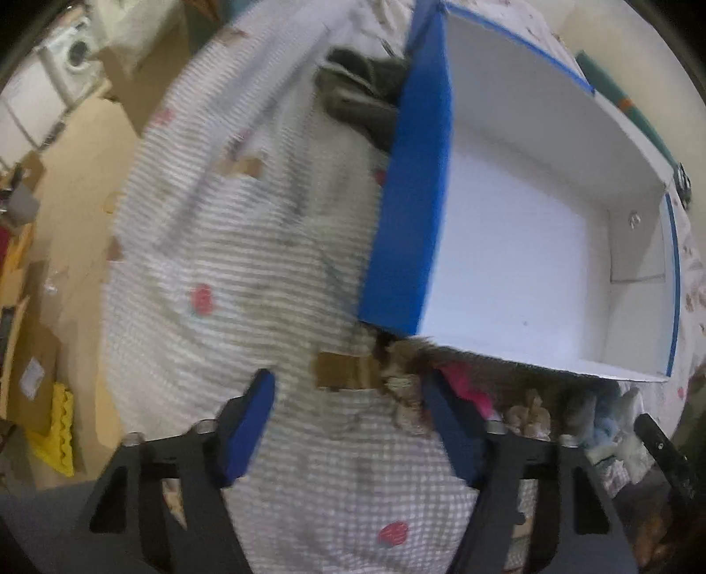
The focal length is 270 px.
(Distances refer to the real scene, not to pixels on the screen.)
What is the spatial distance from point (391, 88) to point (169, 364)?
1.109 ft

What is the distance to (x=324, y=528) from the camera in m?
0.128

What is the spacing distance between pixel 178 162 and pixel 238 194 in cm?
7.6

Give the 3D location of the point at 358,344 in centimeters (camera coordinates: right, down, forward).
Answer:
(0.6, 3.0, 18.7)

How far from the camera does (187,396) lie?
0.155 meters

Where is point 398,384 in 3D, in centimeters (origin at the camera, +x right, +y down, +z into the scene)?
(3.1, 5.4, 16.8)

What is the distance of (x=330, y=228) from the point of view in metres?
0.217

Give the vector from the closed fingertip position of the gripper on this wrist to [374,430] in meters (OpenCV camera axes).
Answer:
(0.017, 0.052, 0.036)

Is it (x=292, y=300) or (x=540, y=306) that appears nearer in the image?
(x=292, y=300)

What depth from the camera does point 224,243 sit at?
0.641ft

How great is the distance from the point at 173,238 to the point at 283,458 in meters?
0.192

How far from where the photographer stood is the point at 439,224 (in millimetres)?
91

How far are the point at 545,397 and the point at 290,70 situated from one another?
44.7 centimetres

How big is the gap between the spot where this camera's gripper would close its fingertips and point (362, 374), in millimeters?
50

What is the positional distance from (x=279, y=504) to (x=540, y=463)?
15.1cm

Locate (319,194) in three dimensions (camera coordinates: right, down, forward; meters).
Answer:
(-0.027, -0.093, 0.225)

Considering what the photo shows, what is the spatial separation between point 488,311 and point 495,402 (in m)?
0.078

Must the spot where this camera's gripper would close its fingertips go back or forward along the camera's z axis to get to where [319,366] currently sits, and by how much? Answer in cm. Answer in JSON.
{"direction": "forward", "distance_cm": 4.2}

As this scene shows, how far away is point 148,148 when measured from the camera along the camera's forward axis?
183 mm

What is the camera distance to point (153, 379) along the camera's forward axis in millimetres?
163

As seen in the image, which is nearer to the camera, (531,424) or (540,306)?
(531,424)

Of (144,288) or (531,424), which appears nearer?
(531,424)

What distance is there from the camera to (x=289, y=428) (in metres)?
0.170

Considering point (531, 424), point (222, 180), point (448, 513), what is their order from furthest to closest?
point (222, 180), point (531, 424), point (448, 513)

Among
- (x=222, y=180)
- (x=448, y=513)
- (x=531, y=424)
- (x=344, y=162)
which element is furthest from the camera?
(x=344, y=162)

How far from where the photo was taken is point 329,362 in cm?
17.5

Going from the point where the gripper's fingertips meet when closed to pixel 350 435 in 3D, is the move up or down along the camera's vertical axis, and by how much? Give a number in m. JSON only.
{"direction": "down", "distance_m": 0.056}
